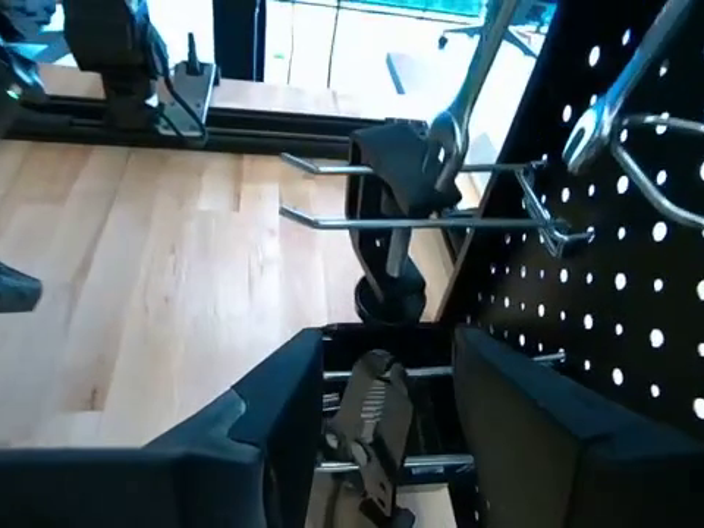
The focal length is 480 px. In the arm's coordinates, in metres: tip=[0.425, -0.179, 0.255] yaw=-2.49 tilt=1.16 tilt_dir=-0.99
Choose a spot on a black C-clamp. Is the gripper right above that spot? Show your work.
Black C-clamp: at (392, 191)
Going straight down, the gripper lands: below the image
Gap right in the image ≈ 0.015 m
Gap up in the image ≈ 0.105 m
Image right, in the arm's axes = (cos(yaw), sin(yaw)) = (cos(-2.49), sin(-2.49)) = (-0.795, -0.606)
Image up, in the arm's axes = (-sin(yaw), cos(yaw)) = (0.606, -0.795)
Move = gap right × image right + gap up × image up = 0.015 × (-0.795, -0.606) + 0.105 × (0.606, -0.795) = (0.052, -0.093) m
Target = tip + move = (0.425, -0.179) + (0.052, -0.093) = (0.477, -0.272) m
Distance to move = √(0.052² + (-0.093)²) = 0.107 m
Lined up (within 0.02 m)? 0.107 ≥ 0.02, so no
